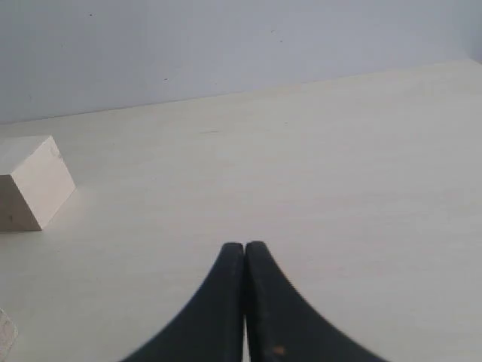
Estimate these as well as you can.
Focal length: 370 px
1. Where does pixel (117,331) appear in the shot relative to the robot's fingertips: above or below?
Pixel (117,331) appears below the robot's fingertips in the shot.
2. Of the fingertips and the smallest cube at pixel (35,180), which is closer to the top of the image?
The smallest cube at pixel (35,180) is closer to the top edge than the fingertips.
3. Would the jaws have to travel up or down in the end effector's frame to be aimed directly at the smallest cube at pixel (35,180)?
Shift down.
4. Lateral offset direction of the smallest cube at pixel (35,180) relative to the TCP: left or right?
left
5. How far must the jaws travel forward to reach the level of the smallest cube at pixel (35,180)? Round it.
0.29 metres ahead.
